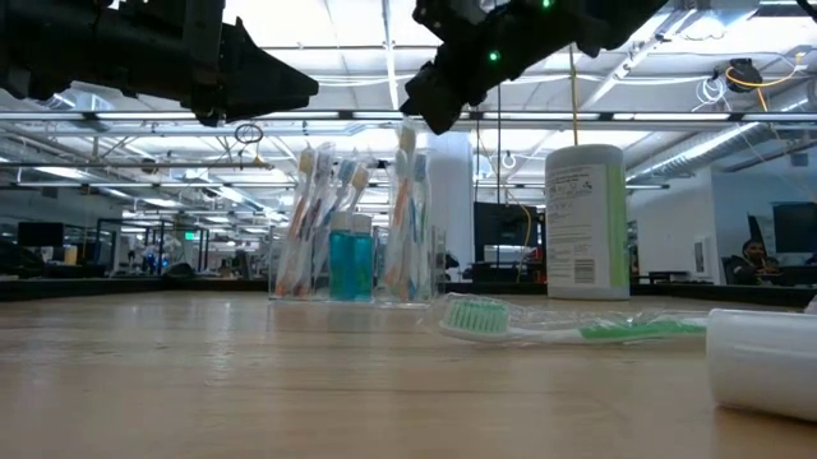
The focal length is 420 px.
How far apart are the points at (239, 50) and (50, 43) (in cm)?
11.9
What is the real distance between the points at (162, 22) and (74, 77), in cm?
7.4
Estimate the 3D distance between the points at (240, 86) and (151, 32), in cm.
7.1
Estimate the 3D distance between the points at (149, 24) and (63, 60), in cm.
6.2
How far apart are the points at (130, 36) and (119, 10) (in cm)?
2.0
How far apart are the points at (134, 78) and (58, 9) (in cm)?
5.7
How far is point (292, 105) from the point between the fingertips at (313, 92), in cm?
2.6
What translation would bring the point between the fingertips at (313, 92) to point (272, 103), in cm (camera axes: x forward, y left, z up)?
0.8, 3.9, -0.8
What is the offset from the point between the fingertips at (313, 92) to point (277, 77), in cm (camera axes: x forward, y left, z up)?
-4.3, 1.8, -0.2
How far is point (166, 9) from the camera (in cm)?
30.2
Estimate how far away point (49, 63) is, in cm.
28.8
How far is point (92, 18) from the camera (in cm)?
28.7
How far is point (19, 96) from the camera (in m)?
0.297
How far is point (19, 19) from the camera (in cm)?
27.1
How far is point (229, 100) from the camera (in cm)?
31.4
